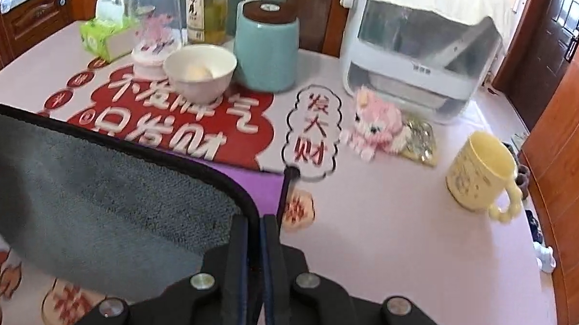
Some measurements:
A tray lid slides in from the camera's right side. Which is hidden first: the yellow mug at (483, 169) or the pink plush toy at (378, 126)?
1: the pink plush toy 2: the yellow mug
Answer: 2: the yellow mug
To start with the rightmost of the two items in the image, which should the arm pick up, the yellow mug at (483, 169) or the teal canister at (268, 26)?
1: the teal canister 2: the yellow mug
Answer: 2: the yellow mug
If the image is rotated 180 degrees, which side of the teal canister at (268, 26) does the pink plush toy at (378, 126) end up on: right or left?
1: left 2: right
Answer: 1: left
